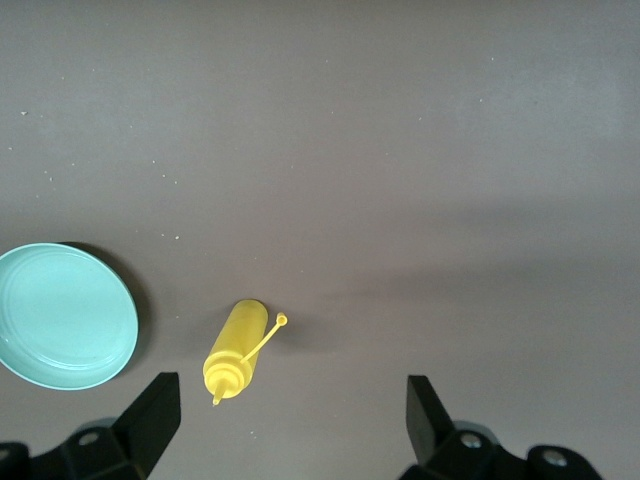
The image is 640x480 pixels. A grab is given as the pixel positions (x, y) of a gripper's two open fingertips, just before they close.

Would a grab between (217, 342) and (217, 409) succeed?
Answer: Yes

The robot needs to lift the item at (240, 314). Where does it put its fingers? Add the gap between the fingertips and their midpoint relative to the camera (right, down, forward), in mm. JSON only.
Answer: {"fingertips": [[188, 390], [264, 368]], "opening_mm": 78, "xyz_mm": [-93, 133, 372]}

